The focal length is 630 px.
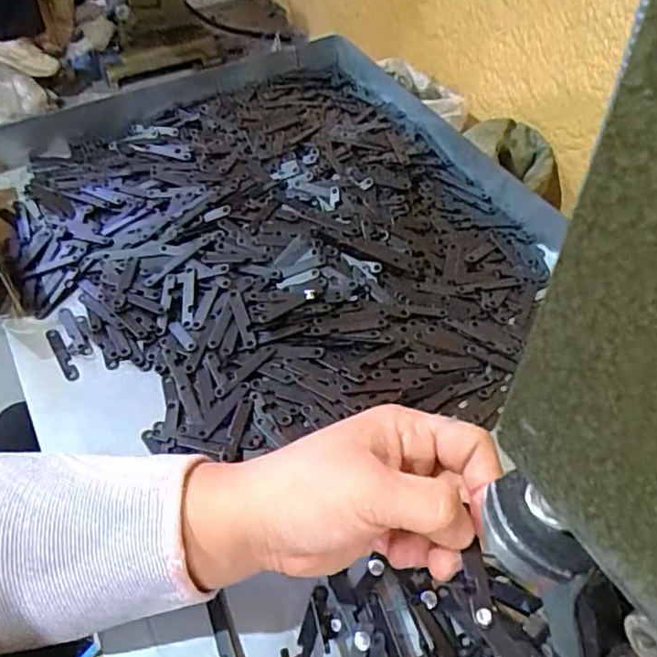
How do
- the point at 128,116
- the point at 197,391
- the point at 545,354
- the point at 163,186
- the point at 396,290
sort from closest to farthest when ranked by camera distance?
1. the point at 545,354
2. the point at 197,391
3. the point at 396,290
4. the point at 163,186
5. the point at 128,116

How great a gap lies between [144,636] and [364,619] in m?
0.11

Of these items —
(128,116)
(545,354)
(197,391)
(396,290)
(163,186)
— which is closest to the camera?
(545,354)

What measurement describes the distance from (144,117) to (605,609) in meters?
0.59

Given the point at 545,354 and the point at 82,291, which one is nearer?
the point at 545,354

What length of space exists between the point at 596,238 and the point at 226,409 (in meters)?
0.34

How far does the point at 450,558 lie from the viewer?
257 mm

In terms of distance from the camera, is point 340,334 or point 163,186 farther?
point 163,186

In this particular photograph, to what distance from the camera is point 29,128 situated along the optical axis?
0.62 meters

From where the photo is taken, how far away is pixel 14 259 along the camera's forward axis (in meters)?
0.50

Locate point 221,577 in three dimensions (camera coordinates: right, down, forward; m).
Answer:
(-0.049, 0.114, 0.281)

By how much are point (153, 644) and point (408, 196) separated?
38.0 cm

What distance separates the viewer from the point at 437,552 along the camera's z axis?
0.850 ft

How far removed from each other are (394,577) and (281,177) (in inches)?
13.34

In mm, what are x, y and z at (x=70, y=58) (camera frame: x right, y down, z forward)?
(-917, -951, 2301)

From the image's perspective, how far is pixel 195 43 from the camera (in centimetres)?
227.1

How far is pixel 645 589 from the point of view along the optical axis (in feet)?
0.30

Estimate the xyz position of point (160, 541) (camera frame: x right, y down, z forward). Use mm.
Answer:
(-72, 91, 264)

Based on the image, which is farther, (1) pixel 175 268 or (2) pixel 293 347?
(1) pixel 175 268

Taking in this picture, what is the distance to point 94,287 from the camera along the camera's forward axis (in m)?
0.48

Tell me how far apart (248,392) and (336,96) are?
363mm

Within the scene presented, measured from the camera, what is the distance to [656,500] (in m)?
0.08

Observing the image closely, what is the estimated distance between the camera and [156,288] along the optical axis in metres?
0.47
